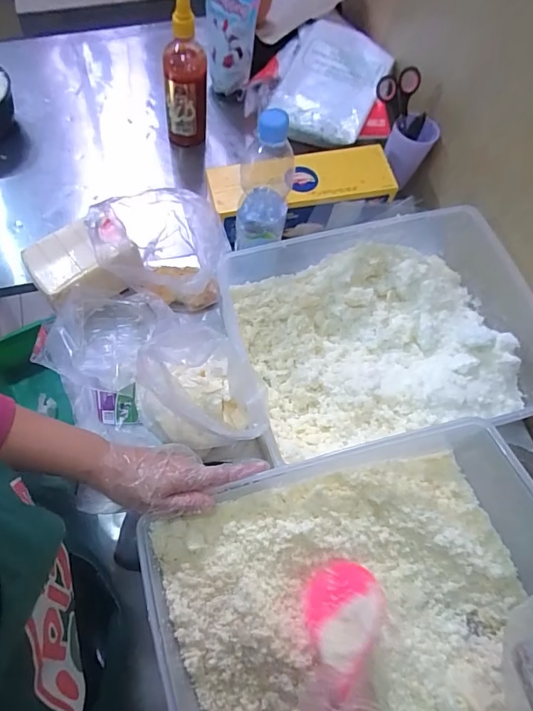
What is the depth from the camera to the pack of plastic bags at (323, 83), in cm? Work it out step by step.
Edges: (353, 28), (296, 141)
Physical span across the view ≈ 21.6 cm
Span in pixels = √((353 - 296)² + (141 - 28)²) = 127 px
Focal length ≈ 440 px
Depth = focal length · physical span / span in pixels = 440 · 21.6 / 127 = 74.8 cm
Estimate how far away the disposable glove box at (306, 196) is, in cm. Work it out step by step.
Edges: (213, 204), (394, 176)
Physical span across the view ≈ 28.1 cm
Span in pixels = √((394 - 213)² + (204 - 176)²) = 183 px
Depth = focal length · physical span / span in pixels = 440 · 28.1 / 183 = 67.6 cm
